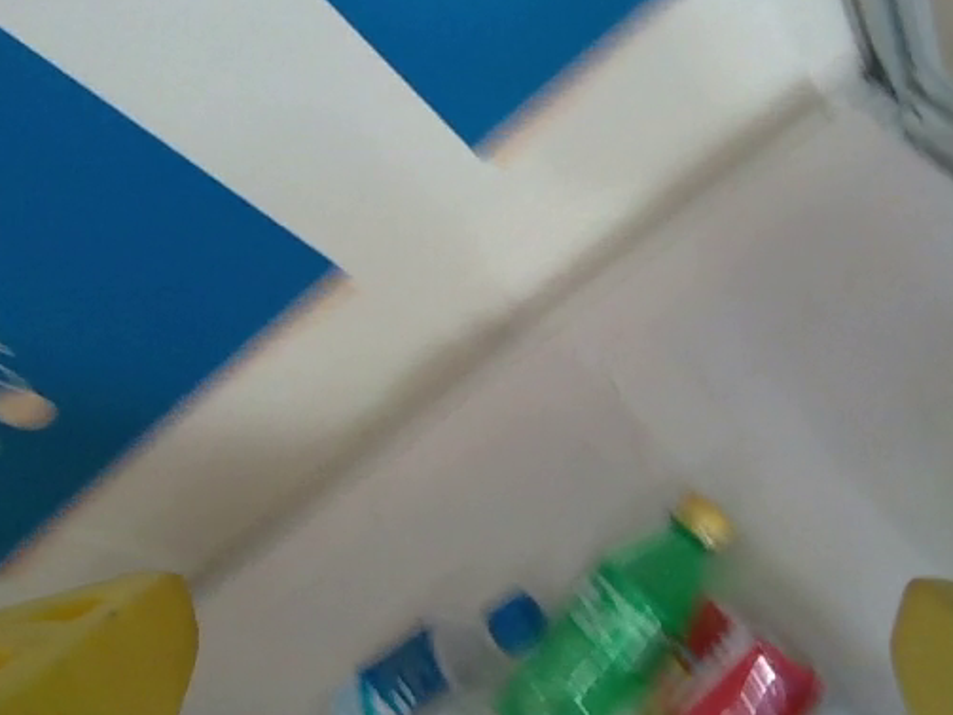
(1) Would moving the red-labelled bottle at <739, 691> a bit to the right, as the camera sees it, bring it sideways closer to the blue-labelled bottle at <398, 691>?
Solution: No
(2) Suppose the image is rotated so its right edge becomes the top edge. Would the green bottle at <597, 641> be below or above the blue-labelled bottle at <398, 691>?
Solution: Above
